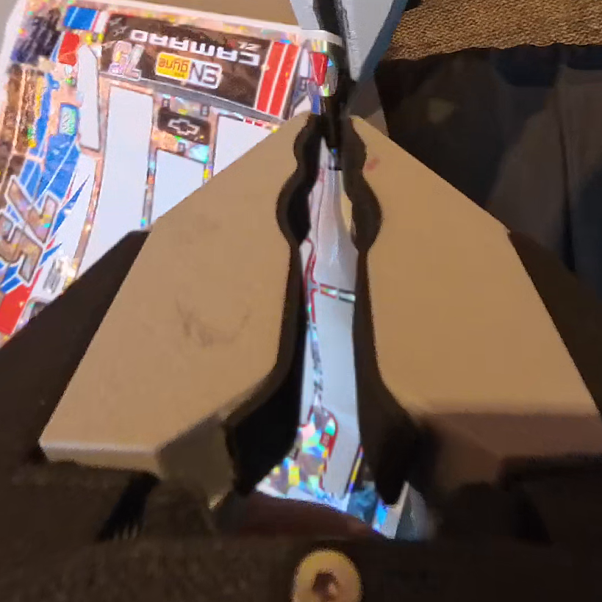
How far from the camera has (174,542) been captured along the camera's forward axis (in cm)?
5.9

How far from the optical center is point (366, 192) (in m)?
0.10

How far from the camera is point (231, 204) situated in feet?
0.33

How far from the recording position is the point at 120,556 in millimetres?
59

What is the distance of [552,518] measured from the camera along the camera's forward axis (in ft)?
0.21

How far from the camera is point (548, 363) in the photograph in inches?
2.99

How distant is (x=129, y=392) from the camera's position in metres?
0.08

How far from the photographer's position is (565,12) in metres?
0.87

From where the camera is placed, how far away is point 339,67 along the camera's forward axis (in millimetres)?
136
